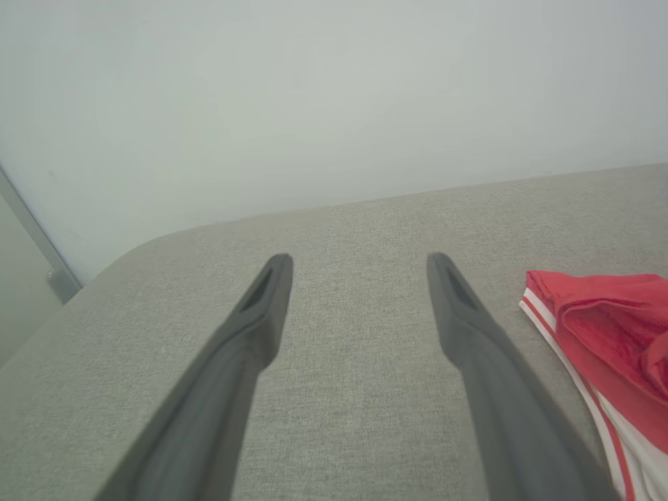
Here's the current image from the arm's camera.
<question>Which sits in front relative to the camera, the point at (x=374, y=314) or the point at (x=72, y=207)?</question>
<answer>The point at (x=374, y=314)</answer>
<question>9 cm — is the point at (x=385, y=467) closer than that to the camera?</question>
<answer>No</answer>
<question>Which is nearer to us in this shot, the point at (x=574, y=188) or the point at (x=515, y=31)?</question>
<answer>The point at (x=574, y=188)</answer>
